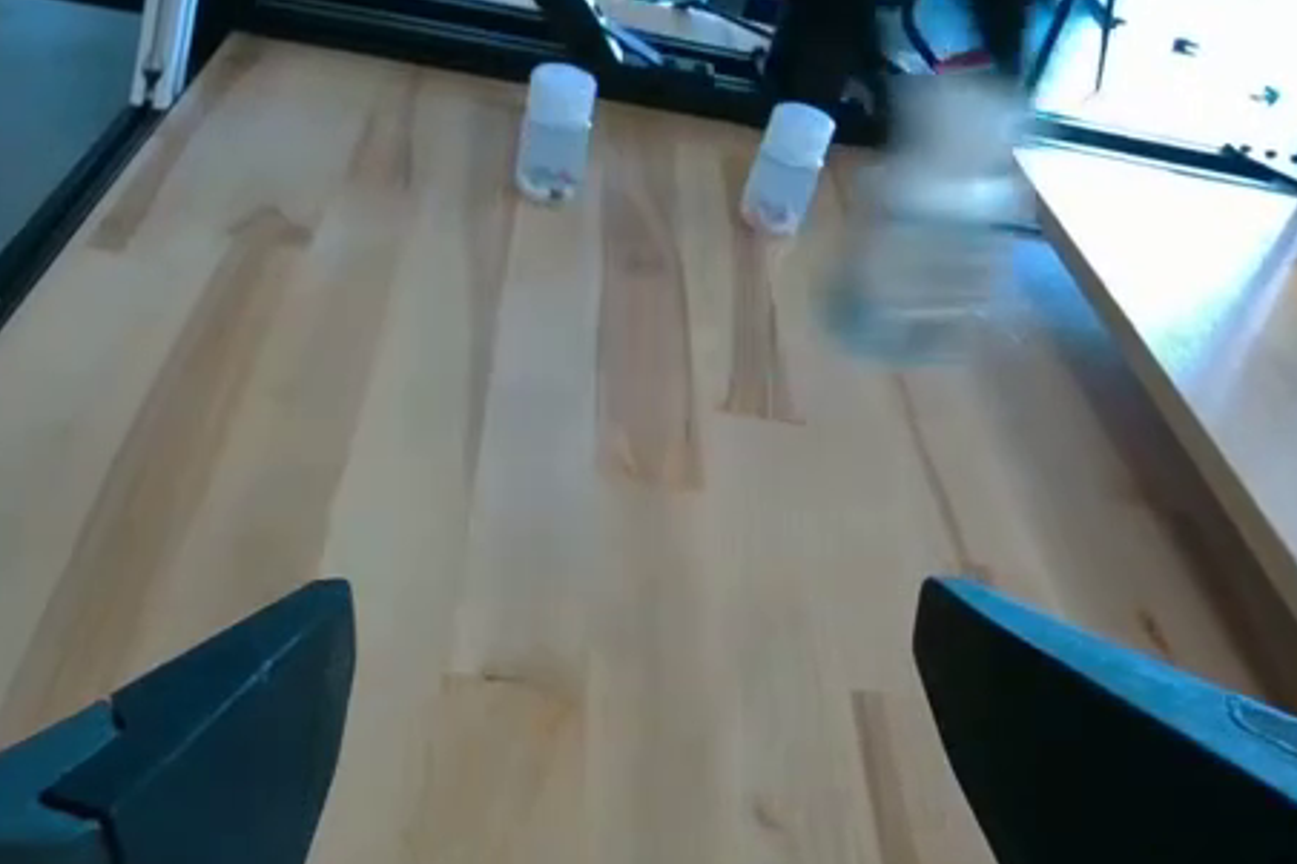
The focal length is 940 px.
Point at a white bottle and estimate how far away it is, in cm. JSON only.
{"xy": [560, 90], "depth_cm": 45.1}
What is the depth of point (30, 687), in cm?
25.7
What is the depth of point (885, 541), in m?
0.36
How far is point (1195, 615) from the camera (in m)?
0.35
